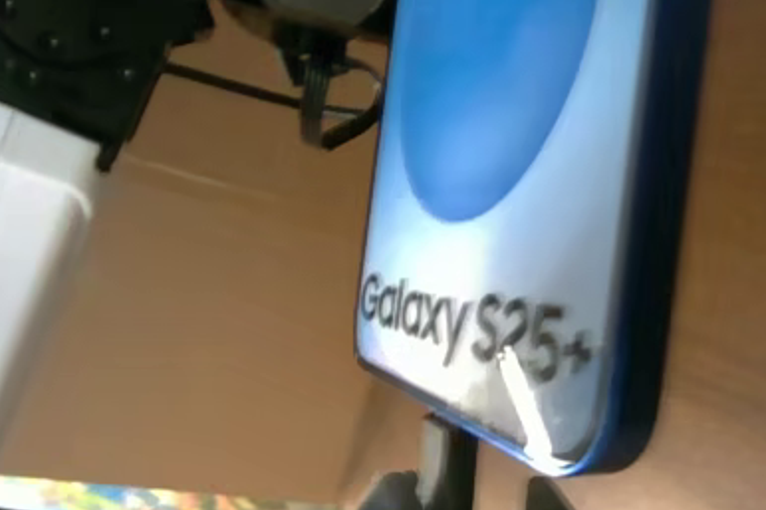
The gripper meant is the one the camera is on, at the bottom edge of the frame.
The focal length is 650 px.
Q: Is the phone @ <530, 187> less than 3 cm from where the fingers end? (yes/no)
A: no
